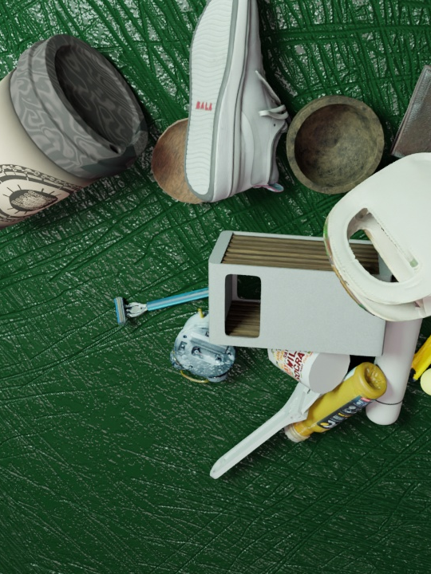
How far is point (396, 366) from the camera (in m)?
1.016
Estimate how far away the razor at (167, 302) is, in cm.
105.0
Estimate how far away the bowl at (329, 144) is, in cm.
91.1
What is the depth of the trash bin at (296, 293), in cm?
97.4
